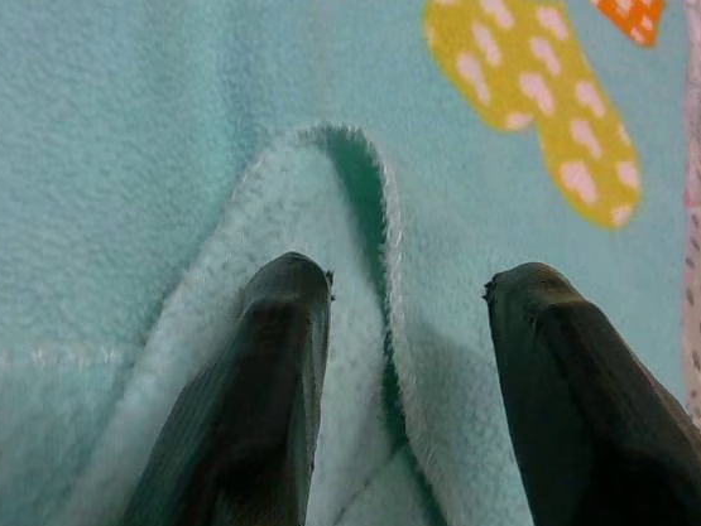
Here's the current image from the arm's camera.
- farther from camera (the surface at (288, 8) vs the surface at (694, 183)): The surface at (694, 183)
- depth to the surface at (523, 466): 84 mm
- the surface at (22, 406) depth value: 81 mm
